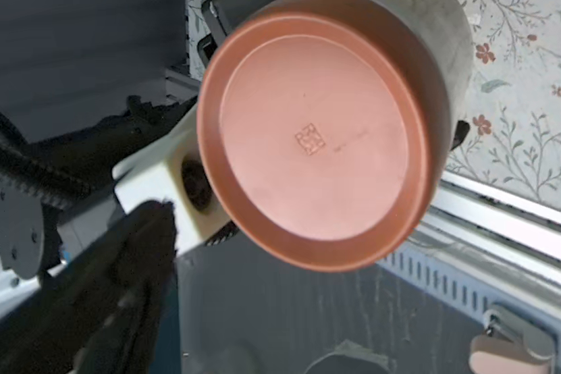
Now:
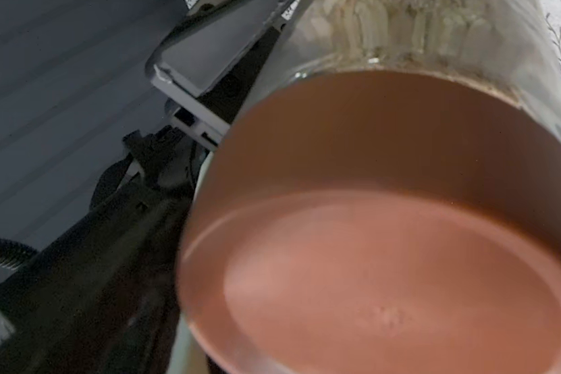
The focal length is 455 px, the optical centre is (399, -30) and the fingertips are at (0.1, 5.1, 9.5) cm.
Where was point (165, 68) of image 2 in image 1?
[216, 6]
